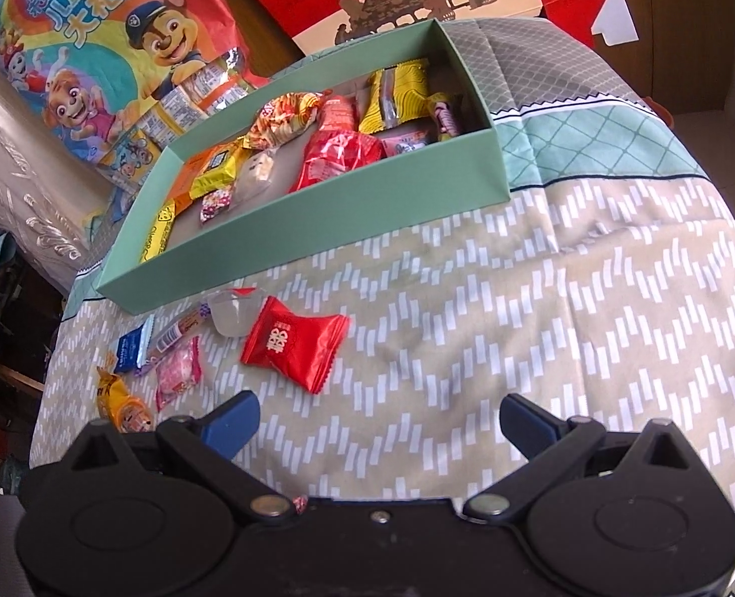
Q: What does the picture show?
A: A black gripper with blue pads is open over a patterned cloth, with wrapped snacks lying on it and in an open container.
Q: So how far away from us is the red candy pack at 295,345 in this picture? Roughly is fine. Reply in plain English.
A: In this image, the depth of the red candy pack at 295,345 is roughly 9 inches.
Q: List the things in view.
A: Wrapped snacks, green box, cartoon bag, red printed box, patterned cloth, gripper
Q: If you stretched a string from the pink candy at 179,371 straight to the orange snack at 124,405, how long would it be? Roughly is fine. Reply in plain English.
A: As the crow flies, the pink candy at 179,371 to the orange snack at 124,405 is 3 inches.
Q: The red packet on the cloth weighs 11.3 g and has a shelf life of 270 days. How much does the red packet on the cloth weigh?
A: 11.3 g
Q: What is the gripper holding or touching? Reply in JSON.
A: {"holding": null, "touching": null}
